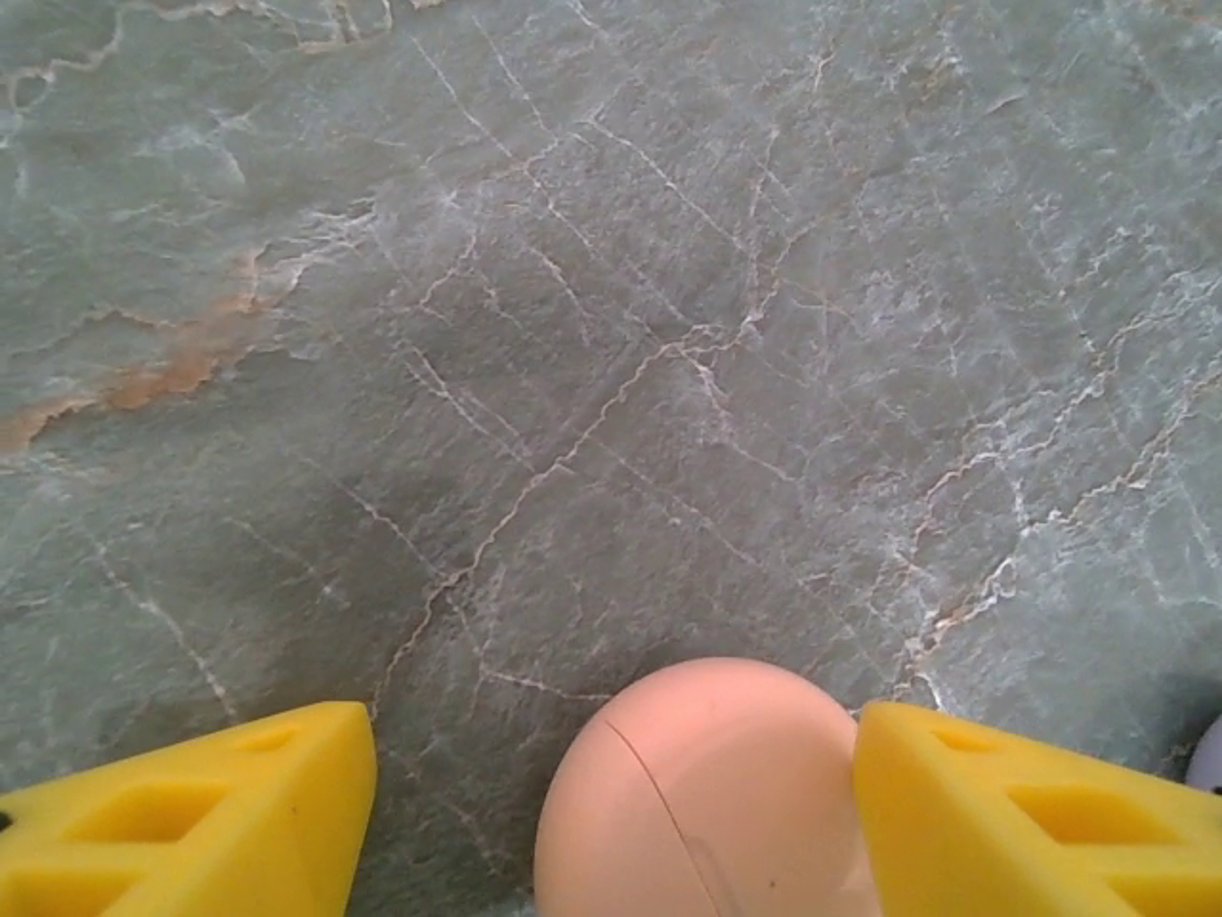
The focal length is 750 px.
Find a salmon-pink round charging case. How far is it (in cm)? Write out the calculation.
Position in the image: (697, 791)
Opposite edges: (550, 787), (850, 787)
Apparent span = 850 - 550 = 300 px
Physical span: about 3.8 cm
Depth = focal length * physical span / apparent span = 750 * 3.8 / 300 = 9.5 cm
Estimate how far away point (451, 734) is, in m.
0.100
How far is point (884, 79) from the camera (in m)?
0.135
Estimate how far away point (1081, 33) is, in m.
0.152
